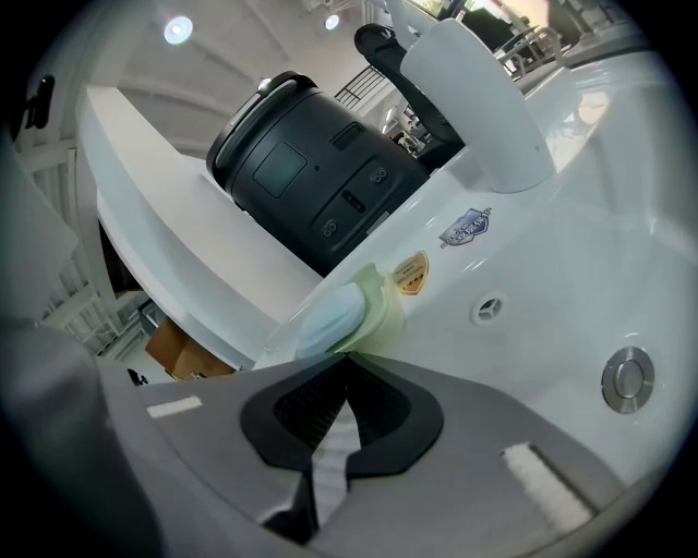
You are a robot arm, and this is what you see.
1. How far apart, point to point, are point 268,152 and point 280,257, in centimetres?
34.4 cm
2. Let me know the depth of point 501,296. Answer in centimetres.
8.2 cm
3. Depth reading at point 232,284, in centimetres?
27.2 cm
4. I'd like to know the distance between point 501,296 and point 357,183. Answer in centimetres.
48.8 cm
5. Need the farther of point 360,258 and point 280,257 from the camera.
Point 280,257
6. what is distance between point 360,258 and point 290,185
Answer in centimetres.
42.0 cm
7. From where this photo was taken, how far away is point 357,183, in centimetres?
46.7 cm
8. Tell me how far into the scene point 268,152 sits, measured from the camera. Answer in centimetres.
41.7 cm
